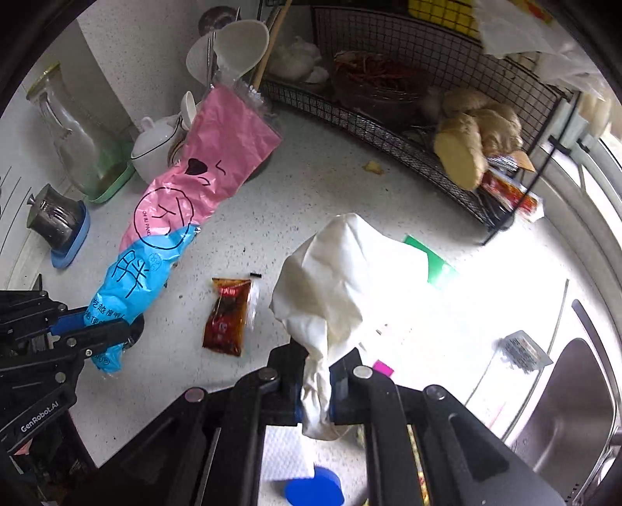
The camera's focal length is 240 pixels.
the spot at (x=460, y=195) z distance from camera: 7.7 inches
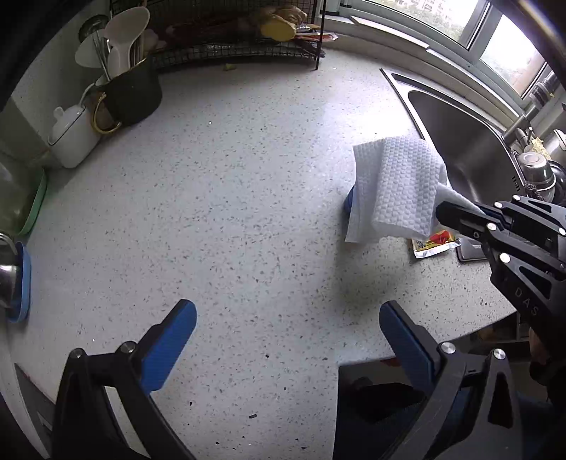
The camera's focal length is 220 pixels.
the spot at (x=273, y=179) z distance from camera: 7.8 inches
